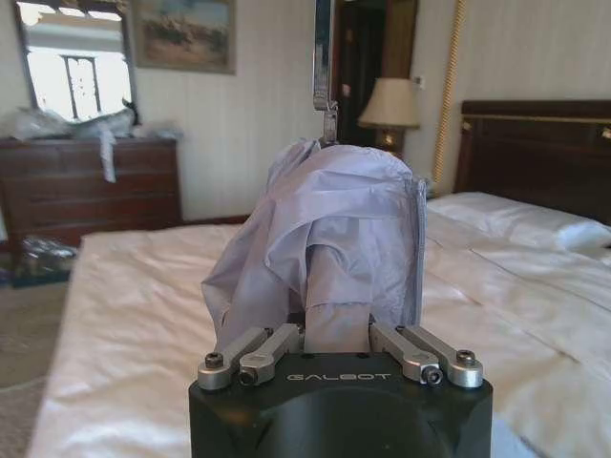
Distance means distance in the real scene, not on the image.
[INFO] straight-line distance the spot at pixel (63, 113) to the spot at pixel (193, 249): 2.2 metres.
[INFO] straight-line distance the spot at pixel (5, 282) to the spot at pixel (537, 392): 2.9 metres.
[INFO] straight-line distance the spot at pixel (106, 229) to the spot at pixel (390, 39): 2.6 metres.
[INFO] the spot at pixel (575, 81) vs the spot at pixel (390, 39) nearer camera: The spot at pixel (575, 81).
